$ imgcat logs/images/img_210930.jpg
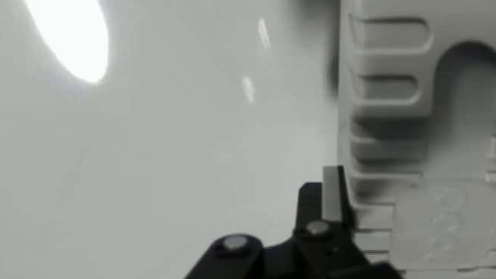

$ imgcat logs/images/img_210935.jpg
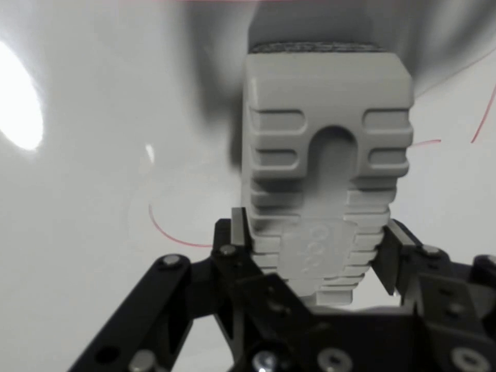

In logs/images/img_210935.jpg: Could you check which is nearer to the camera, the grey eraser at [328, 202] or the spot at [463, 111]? grey eraser at [328, 202]
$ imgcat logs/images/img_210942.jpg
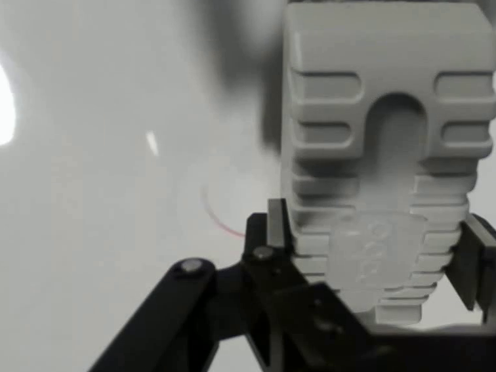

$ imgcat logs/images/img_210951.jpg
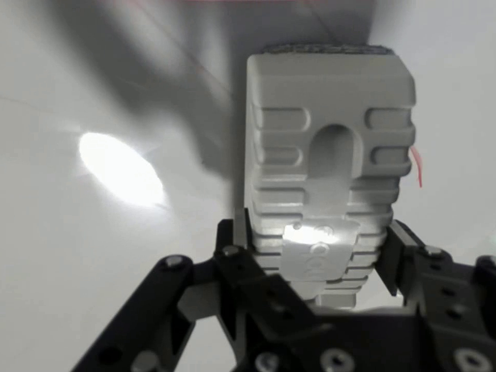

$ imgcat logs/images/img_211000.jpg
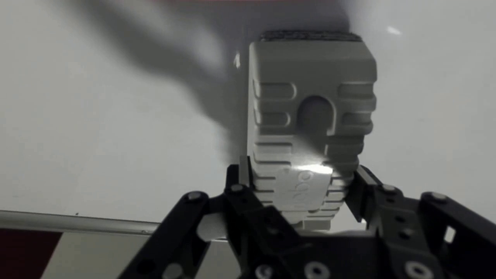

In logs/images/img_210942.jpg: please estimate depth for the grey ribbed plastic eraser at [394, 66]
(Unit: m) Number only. 0.125
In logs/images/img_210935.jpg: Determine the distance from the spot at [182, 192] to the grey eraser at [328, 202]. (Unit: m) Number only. 0.083
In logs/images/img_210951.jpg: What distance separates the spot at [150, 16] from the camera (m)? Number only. 0.128
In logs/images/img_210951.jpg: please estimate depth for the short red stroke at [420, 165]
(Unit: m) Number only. 0.231
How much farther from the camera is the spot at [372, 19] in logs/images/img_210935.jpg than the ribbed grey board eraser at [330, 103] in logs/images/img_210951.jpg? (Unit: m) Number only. 0.029
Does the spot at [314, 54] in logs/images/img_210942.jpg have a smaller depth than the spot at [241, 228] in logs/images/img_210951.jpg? yes
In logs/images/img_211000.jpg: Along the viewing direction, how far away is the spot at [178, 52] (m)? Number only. 0.169
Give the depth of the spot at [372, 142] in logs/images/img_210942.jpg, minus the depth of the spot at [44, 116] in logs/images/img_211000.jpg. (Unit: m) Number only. -0.072
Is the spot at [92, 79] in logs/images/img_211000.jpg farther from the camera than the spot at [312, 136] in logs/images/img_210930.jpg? no
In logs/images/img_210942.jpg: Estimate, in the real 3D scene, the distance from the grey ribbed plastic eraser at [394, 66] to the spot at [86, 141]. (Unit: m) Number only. 0.121
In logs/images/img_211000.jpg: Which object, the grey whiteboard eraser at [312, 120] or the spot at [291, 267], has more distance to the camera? grey whiteboard eraser at [312, 120]
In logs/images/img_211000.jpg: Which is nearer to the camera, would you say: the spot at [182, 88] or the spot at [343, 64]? spot at [343, 64]
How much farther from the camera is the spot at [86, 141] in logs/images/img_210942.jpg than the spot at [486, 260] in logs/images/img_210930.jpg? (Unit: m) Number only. 0.036
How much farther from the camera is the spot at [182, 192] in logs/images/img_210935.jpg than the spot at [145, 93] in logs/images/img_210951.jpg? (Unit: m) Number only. 0.052
